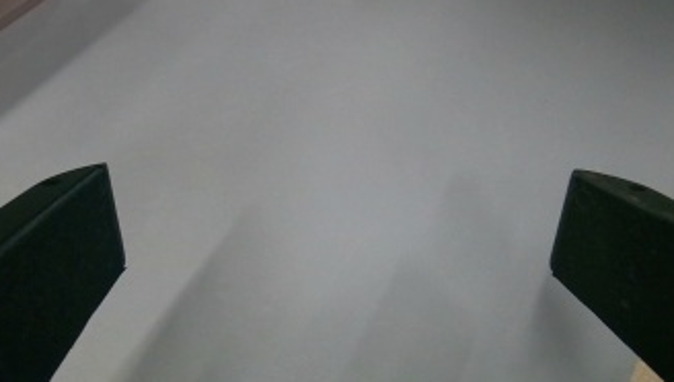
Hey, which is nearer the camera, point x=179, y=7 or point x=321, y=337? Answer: point x=321, y=337
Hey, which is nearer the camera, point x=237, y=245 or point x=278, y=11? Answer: point x=237, y=245
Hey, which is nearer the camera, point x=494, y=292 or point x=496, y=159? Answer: point x=494, y=292
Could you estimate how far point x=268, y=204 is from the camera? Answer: 5.1 inches
